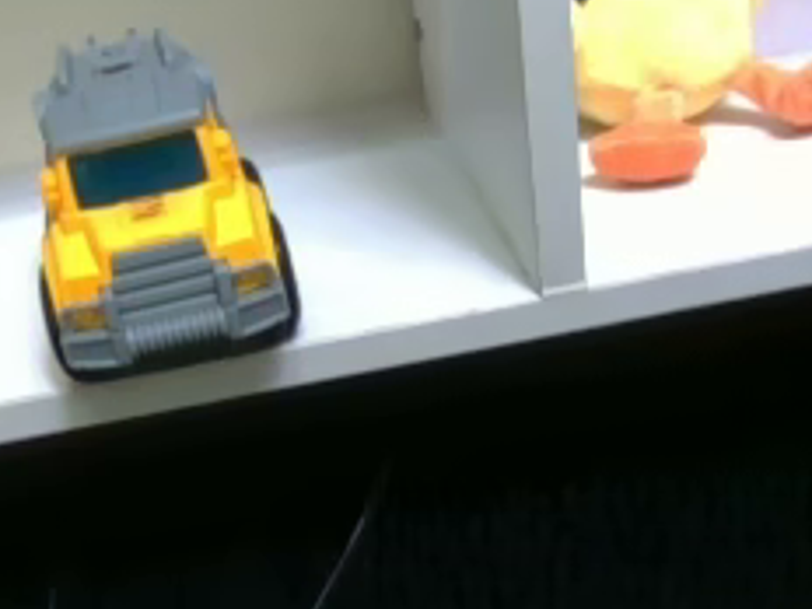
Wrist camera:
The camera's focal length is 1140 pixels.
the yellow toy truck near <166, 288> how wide 5.3 cm
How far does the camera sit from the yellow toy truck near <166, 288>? 26.6 cm
